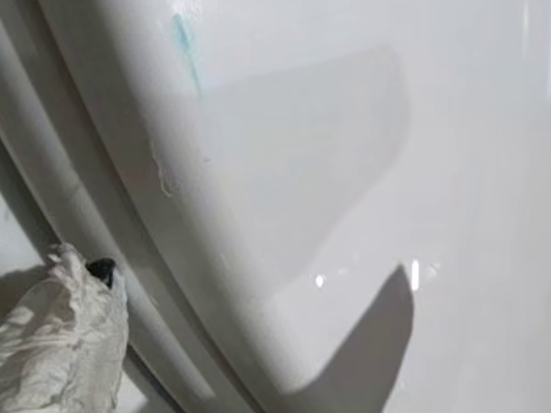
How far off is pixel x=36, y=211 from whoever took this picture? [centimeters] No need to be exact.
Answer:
14 cm
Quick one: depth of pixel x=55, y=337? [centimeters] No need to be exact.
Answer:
10 cm
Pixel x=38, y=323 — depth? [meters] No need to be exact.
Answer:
0.11 m
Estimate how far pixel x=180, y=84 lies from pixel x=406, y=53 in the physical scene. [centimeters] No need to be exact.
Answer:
6 cm
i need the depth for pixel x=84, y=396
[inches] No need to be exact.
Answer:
4 in
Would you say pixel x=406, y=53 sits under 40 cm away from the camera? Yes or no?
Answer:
yes
